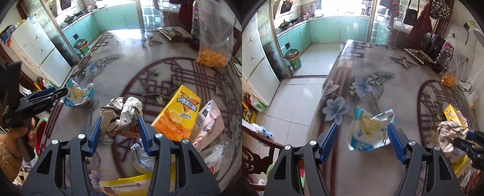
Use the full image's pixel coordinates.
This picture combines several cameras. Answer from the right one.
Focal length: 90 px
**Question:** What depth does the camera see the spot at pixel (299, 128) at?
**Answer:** 81.5 cm

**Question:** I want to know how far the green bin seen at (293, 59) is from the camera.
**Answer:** 111.4 cm

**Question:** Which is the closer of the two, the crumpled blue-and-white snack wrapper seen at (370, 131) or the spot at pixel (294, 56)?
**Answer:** the crumpled blue-and-white snack wrapper seen at (370, 131)

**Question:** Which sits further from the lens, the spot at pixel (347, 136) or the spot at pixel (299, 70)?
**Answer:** the spot at pixel (299, 70)

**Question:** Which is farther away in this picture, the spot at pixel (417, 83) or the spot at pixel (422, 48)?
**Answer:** the spot at pixel (422, 48)

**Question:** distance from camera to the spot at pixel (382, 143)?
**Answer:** 15.0 cm

